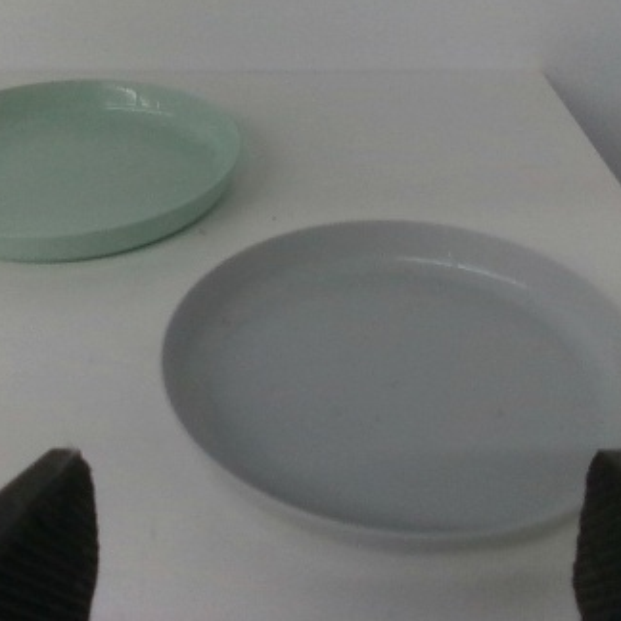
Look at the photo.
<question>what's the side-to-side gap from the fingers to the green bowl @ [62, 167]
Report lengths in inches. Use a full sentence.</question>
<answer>Compared with the fingertips, the green bowl @ [62, 167] sits off to the side by 6 inches to the left.</answer>
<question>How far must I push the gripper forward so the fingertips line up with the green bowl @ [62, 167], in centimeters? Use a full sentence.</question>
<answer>Projected onto the approach axis, the distance from the fingertips to the green bowl @ [62, 167] comes to 38 centimeters.</answer>
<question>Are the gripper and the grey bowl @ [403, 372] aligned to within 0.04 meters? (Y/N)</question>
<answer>N.</answer>
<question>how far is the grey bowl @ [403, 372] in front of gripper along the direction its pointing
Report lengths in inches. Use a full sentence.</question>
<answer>The forward distance from the fingertips along the approach axis to the grey bowl @ [403, 372] is 8 inches.</answer>
